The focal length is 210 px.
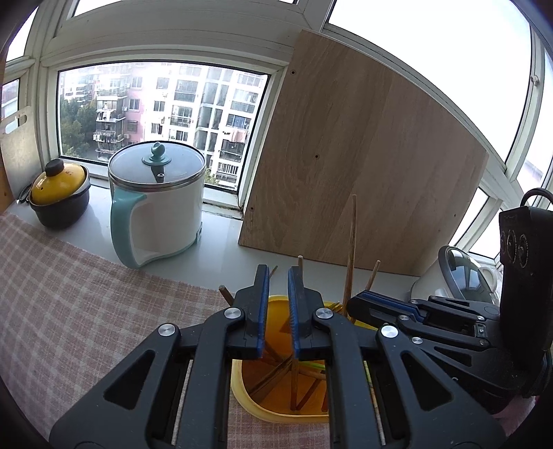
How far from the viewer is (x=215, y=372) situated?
49mm

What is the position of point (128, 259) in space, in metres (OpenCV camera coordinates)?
(-0.210, 0.058, 0.243)

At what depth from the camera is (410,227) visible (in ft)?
1.374

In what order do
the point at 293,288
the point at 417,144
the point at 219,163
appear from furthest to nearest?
the point at 219,163, the point at 417,144, the point at 293,288

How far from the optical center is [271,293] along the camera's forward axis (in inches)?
13.59

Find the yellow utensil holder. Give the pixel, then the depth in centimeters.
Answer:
(241,397), 10.7 centimeters

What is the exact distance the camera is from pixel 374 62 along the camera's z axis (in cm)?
25.9

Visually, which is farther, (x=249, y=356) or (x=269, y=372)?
(x=269, y=372)

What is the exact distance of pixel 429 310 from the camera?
0.121 metres

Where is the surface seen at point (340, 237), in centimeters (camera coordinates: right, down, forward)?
(12.9, 3.9, 41.8)

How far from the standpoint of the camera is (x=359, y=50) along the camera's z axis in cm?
25.6

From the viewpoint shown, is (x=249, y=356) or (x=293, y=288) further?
(x=293, y=288)

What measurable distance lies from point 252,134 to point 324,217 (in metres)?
0.226

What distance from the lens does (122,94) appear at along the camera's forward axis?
1.111ft

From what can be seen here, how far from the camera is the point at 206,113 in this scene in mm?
399

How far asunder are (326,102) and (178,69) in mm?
313

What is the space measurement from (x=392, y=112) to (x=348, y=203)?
7.50 inches

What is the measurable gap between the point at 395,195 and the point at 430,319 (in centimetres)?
31.2
